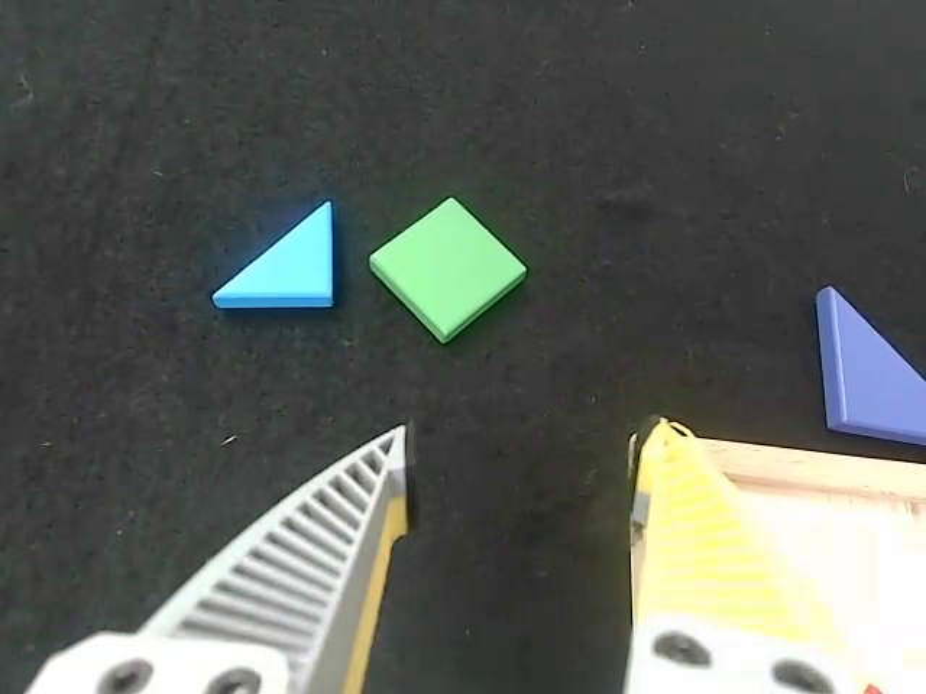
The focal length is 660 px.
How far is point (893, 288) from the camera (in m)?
0.222
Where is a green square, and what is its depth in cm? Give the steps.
Position in the image: (447, 269)
Opposite edges: (409, 226), (486, 309)
Size in pixels = sqrt((486 - 409)**2 + (309 - 226)**2) = 113 px
True size ~ 3.5 cm
Distance = focal length * true size / size in pixels = 660 * 3.5 / 113 = 20.4 cm
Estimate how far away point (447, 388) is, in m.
0.194
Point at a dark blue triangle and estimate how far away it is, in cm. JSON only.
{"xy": [871, 375], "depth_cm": 20.2}
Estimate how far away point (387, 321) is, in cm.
20.0
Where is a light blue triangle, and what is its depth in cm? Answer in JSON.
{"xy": [284, 272], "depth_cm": 19.4}
